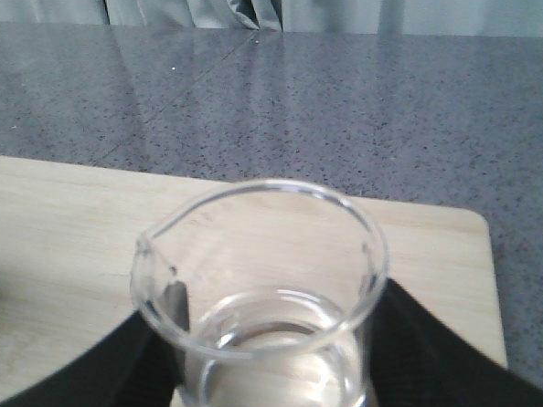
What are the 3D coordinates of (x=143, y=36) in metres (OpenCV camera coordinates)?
(-0.147, -0.192, 0.513)

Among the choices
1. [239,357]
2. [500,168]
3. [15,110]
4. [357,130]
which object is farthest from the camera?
[15,110]

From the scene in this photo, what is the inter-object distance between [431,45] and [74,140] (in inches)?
12.93

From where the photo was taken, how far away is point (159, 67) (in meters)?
0.42

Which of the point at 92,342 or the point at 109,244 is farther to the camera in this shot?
the point at 109,244

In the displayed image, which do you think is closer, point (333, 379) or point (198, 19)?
point (333, 379)

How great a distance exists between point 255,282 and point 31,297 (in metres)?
0.09

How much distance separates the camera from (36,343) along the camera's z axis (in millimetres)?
146

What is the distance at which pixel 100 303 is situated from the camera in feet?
0.52

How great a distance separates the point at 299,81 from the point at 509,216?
214mm

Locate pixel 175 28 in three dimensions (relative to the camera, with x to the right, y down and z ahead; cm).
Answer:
(-11.3, -20.8, 53.0)

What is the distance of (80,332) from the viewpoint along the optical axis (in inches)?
5.83

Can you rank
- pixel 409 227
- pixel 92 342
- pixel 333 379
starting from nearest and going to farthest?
1. pixel 333 379
2. pixel 92 342
3. pixel 409 227

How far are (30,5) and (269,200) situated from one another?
620 mm

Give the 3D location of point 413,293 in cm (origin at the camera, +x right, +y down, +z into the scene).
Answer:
(4.8, 3.0, 15.0)

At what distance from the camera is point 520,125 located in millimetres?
280

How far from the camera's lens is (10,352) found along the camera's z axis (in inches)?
5.66

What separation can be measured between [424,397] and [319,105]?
271mm

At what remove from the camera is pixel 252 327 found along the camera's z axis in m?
0.12

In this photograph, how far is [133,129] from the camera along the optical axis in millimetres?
315

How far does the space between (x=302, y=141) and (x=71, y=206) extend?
0.461 ft

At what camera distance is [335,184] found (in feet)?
0.79

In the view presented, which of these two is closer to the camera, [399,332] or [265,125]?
[399,332]
